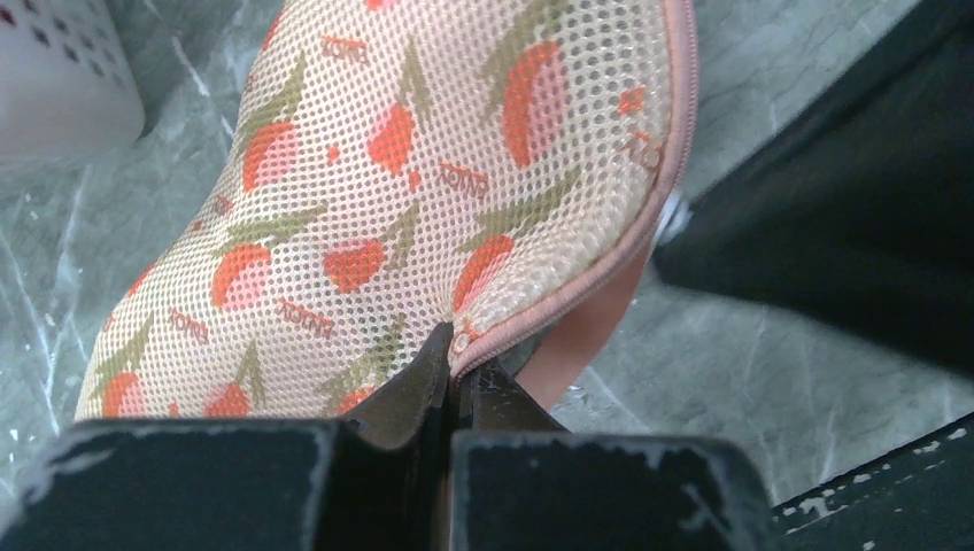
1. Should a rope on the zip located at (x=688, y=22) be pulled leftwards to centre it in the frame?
yes
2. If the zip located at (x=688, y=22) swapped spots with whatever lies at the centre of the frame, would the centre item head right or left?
right
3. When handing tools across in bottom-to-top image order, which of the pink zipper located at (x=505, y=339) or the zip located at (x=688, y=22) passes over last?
the zip
